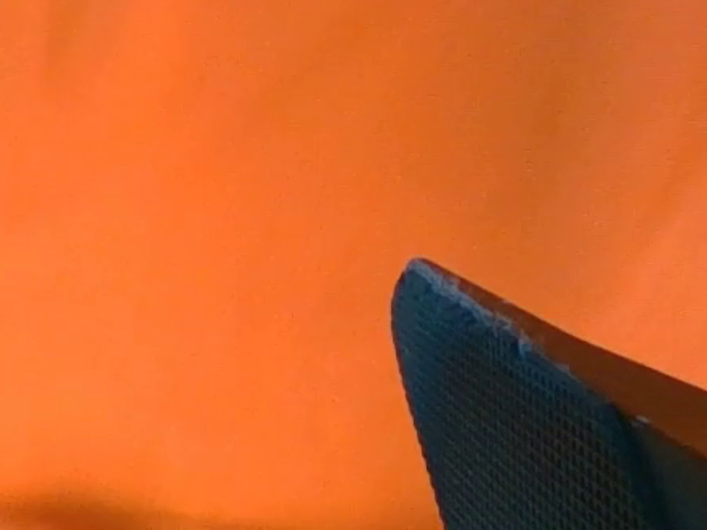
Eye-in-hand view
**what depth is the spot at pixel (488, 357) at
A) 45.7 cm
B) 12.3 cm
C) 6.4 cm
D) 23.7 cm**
B

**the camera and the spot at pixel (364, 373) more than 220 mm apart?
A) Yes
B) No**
A

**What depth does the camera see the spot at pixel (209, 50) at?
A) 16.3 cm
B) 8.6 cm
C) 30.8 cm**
C

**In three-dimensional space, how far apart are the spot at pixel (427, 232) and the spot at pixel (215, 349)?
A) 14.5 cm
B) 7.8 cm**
B

